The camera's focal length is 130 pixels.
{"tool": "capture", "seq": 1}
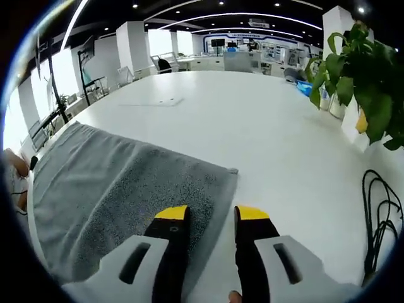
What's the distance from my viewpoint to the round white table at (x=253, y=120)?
25.1 cm
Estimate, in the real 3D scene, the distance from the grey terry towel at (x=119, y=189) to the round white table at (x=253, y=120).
25.7 cm
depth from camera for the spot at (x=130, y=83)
83.5 cm
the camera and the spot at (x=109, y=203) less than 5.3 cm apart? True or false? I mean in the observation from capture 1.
false
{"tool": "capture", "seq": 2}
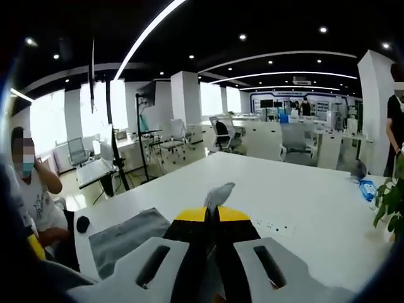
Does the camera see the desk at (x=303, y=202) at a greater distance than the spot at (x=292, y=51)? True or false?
false
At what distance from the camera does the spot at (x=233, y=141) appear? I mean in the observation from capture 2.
262.0 cm
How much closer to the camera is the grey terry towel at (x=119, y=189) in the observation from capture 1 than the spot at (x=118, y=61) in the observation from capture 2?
239.4 cm
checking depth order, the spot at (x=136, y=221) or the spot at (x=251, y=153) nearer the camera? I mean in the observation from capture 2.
the spot at (x=136, y=221)
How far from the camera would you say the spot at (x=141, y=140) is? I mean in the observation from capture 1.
22.0 cm
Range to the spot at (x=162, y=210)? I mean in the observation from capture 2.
47.5 cm
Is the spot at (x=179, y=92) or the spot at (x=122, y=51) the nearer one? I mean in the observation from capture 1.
the spot at (x=179, y=92)
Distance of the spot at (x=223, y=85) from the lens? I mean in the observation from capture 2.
559.1 cm
